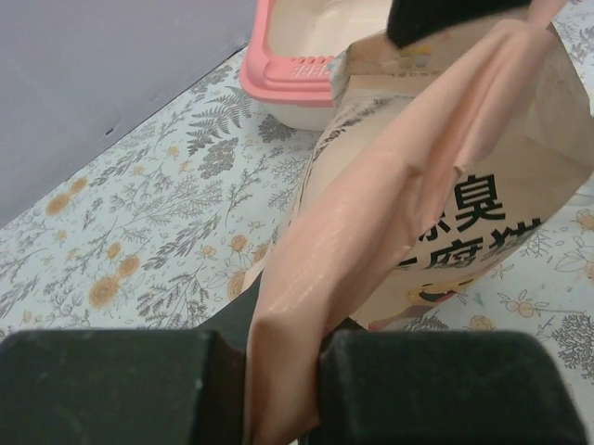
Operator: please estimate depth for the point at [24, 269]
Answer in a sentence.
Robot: Looking through the camera, the point at [24, 269] is about 49.0 cm away.
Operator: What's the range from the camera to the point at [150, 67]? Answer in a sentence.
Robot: The point at [150, 67] appears at a camera distance of 58.2 cm.
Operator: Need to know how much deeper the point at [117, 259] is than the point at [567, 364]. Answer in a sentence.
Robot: The point at [117, 259] sits deeper in the scene than the point at [567, 364], by 18.2 cm.
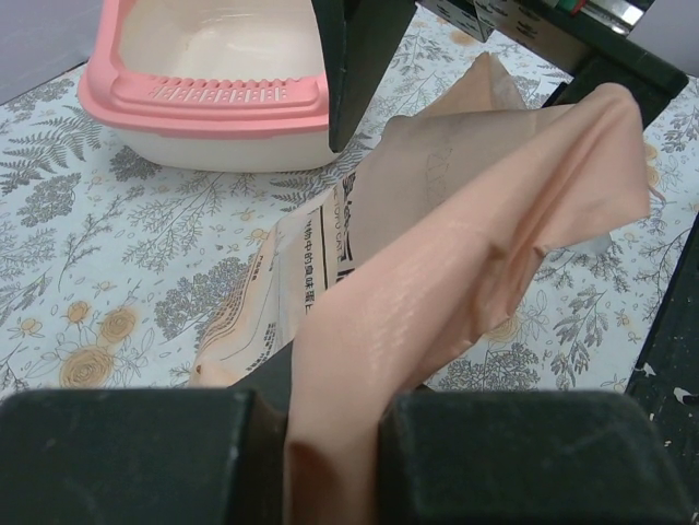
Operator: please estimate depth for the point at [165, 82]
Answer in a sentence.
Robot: Looking through the camera, the point at [165, 82] is about 38.9 cm away.
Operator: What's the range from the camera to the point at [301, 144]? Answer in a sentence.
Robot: The point at [301, 144] appears at a camera distance of 39.3 cm.
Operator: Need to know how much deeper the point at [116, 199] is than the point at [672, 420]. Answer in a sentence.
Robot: The point at [116, 199] sits deeper in the scene than the point at [672, 420], by 11.1 cm.
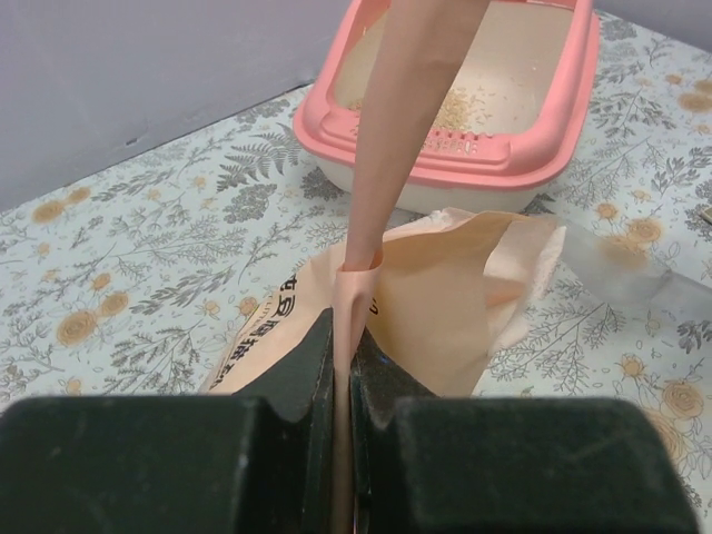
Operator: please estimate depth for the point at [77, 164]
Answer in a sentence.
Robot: Looking through the camera, the point at [77, 164] is about 58.5 cm away.
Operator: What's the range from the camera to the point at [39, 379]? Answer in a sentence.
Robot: The point at [39, 379] appears at a camera distance of 40.0 cm.
